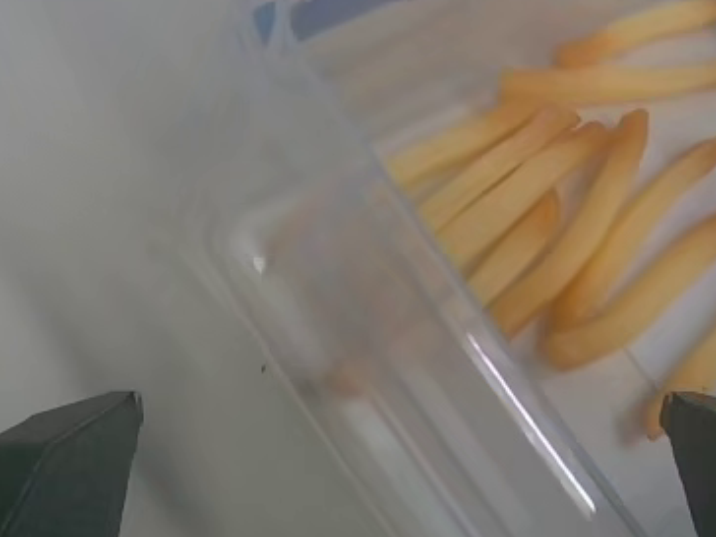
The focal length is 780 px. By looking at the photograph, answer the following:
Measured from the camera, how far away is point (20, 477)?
0.07 metres

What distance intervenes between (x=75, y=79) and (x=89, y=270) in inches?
1.66

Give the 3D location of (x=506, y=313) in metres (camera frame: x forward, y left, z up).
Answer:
(0.169, -0.032, -0.010)

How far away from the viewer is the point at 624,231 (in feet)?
0.61

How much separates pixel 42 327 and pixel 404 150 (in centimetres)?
8.8

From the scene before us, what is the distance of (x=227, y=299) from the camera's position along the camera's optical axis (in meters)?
0.16

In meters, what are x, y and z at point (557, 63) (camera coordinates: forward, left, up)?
(0.203, -0.051, 0.052)

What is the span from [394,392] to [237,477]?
0.04m

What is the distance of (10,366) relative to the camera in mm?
140

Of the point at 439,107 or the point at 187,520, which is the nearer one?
the point at 187,520

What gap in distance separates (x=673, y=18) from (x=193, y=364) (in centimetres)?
16.2

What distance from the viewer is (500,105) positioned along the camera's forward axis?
0.628 feet

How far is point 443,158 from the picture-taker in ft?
0.59

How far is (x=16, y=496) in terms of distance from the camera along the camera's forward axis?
64 mm

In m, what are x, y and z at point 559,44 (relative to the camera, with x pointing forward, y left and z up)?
(0.206, -0.052, 0.057)

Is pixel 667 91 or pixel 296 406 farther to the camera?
pixel 667 91

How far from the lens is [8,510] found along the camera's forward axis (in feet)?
0.21

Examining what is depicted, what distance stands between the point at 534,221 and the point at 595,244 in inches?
0.61

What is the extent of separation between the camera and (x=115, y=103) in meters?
0.16
